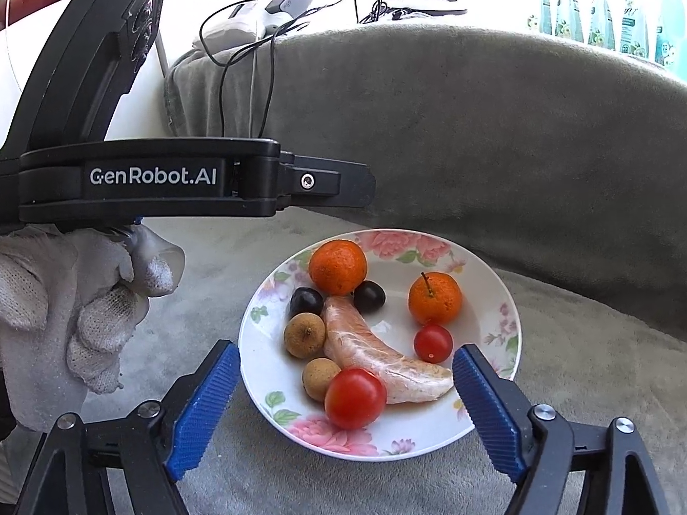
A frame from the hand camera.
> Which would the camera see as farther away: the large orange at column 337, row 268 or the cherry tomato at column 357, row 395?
The large orange
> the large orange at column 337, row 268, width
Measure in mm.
41 millimeters
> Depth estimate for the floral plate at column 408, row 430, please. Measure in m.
0.145 meters
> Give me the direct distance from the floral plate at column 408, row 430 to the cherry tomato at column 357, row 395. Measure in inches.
1.4 inches
